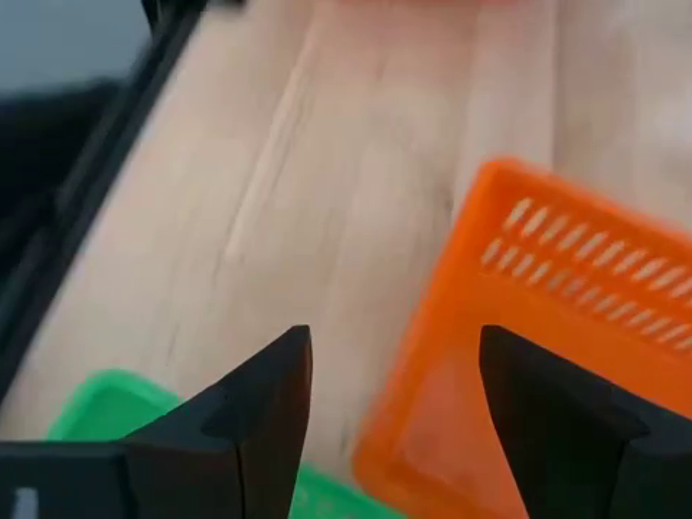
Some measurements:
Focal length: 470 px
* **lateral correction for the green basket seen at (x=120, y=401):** left
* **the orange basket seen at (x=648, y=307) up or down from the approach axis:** down
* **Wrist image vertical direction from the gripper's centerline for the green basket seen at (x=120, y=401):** down
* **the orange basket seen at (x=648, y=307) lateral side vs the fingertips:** right
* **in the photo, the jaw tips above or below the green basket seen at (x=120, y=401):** above
